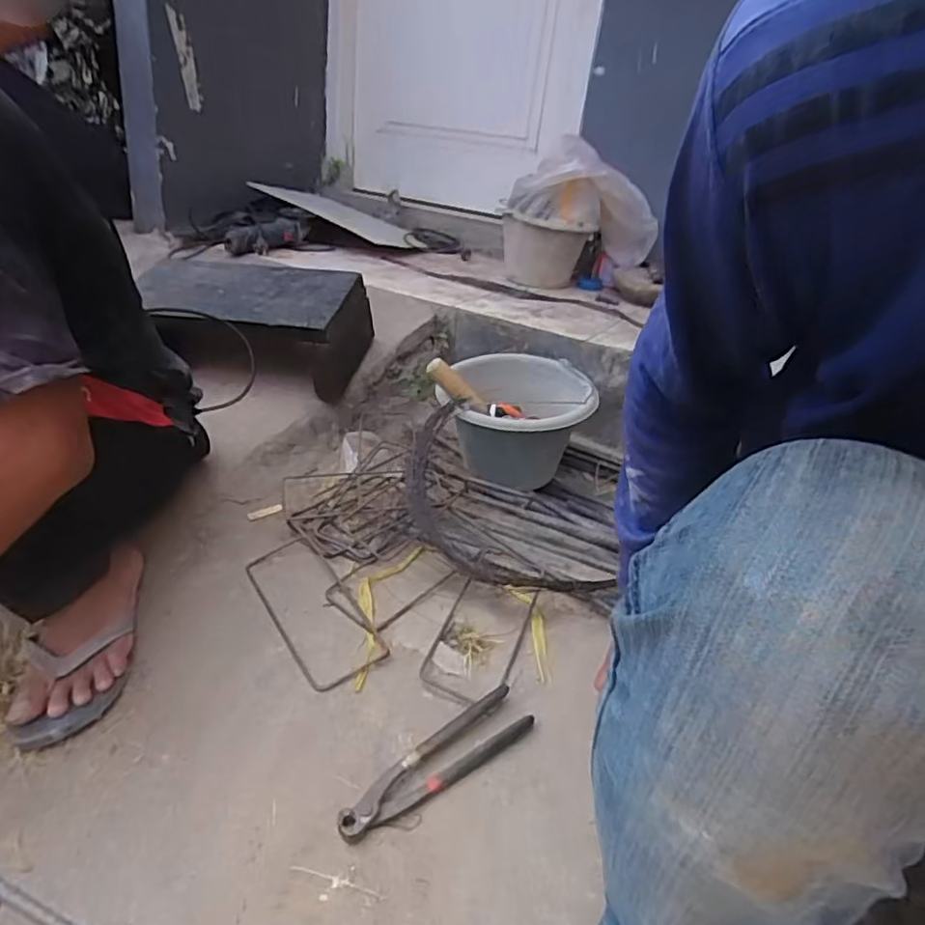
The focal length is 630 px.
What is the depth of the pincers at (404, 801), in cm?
64.5
